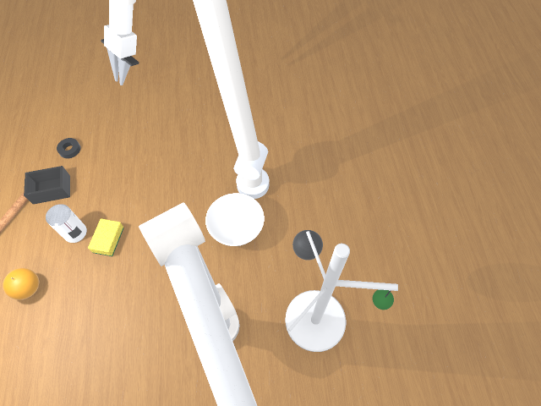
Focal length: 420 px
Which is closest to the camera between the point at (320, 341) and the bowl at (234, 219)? The point at (320, 341).
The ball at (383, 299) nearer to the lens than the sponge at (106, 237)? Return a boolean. True
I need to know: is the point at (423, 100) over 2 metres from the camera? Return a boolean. False
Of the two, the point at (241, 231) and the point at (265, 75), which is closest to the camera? The point at (241, 231).
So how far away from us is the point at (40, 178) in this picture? 1.31 metres.
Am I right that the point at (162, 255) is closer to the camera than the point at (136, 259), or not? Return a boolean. True
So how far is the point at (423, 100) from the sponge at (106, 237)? 1.14 metres.
